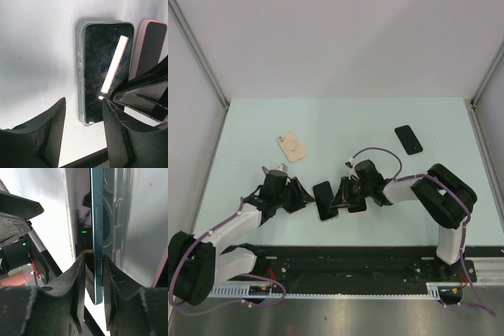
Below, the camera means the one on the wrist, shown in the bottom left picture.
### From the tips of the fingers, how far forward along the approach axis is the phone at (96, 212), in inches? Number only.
0.3

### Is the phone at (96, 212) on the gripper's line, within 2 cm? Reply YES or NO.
NO

